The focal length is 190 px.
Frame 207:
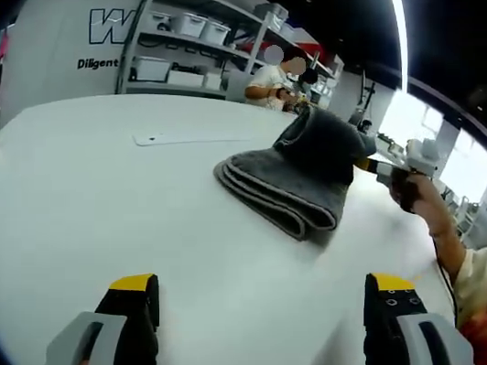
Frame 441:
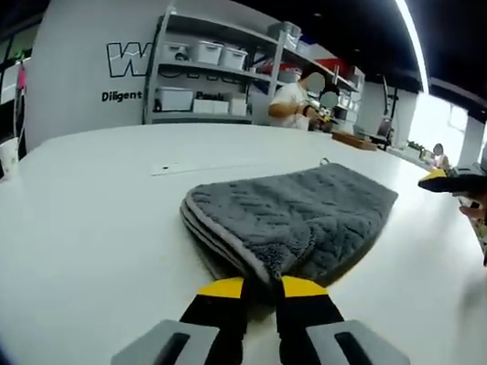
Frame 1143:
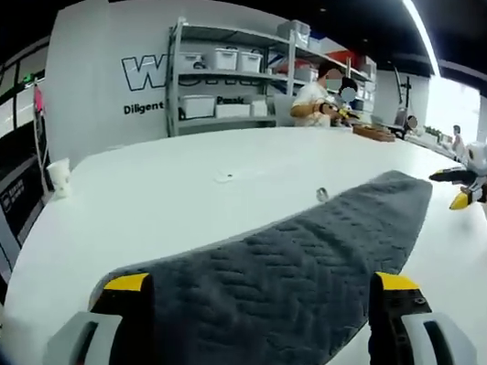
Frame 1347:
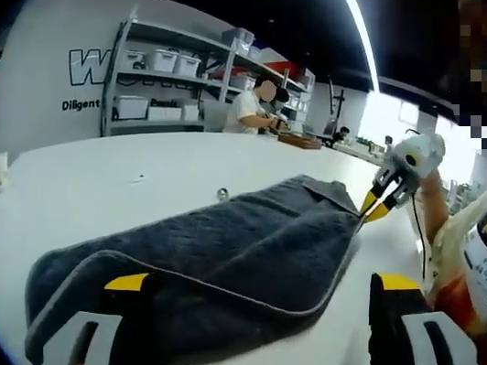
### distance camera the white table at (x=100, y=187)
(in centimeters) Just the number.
31.5

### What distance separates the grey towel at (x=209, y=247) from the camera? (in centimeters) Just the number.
22.8

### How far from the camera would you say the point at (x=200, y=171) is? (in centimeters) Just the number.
49.5

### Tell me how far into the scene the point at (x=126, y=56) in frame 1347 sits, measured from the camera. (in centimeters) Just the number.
145.5

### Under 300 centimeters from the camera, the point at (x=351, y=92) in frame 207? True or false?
false

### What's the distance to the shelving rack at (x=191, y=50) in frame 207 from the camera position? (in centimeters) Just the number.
219.0

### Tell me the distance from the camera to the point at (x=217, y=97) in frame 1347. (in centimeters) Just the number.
313.4

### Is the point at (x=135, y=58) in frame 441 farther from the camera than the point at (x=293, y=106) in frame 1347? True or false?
false

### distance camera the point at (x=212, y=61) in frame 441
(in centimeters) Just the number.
177.9

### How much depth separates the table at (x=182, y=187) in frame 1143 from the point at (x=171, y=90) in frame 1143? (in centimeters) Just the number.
179.5

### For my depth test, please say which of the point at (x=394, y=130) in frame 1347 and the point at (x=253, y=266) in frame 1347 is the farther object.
point at (x=394, y=130) in frame 1347

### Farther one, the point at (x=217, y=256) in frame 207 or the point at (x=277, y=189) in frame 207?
point at (x=277, y=189) in frame 207

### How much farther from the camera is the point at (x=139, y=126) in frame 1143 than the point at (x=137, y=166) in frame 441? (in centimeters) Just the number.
184.3

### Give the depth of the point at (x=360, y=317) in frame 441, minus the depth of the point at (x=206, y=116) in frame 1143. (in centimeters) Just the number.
-214.5

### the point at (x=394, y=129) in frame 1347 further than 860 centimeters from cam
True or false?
false

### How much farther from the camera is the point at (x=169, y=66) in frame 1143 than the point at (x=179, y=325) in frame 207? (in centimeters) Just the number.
197.4

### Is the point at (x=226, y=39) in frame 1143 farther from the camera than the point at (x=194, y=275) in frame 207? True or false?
true

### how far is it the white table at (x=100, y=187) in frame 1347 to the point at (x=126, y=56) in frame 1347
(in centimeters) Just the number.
201.8

